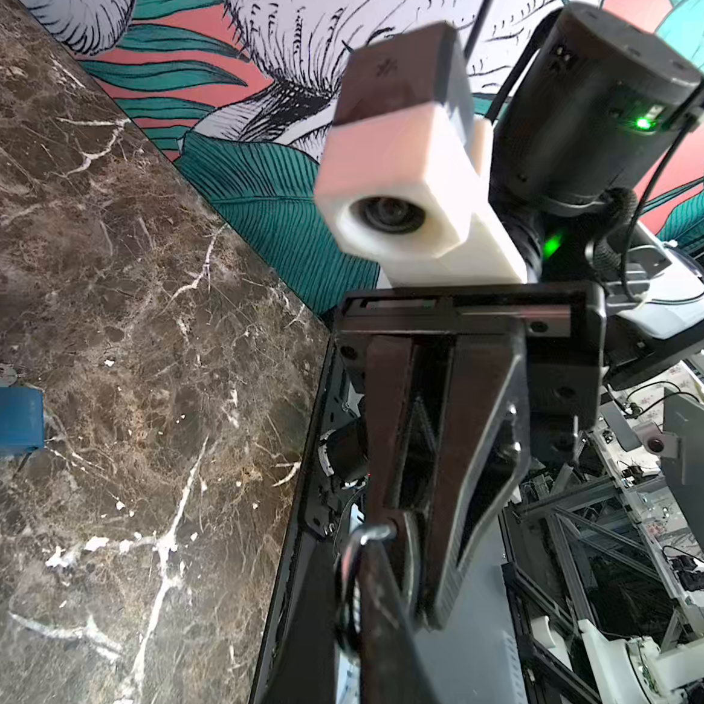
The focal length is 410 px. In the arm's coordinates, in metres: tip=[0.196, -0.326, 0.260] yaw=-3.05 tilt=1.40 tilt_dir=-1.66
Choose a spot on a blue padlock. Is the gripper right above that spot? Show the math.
Blue padlock: at (0, 417)
Going straight down, the gripper lands: left of the image
Offset right in the image ≈ -0.069 m (measured parallel to the ground, though from here the point appears right of the landing spot)
Offset up in the image ≈ 0.130 m
Image right, in the arm's axes = (cos(yaw), sin(yaw)) = (cos(-3.05), sin(-3.05)) = (-0.996, -0.091)
Image up, in the arm's axes = (-sin(yaw), cos(yaw)) = (0.091, -0.996)
Move = offset right × image right + offset up × image up = -0.069 × (-0.996, -0.091) + 0.130 × (0.091, -0.996) = (0.081, -0.123) m
Goal = tip + move = (0.196, -0.326) + (0.081, -0.123) = (0.277, -0.449) m
Length of the move = √(0.081² + (-0.123)²) = 0.147 m
Lined up (within 0.02 m)? 0.147 ≥ 0.02, so no
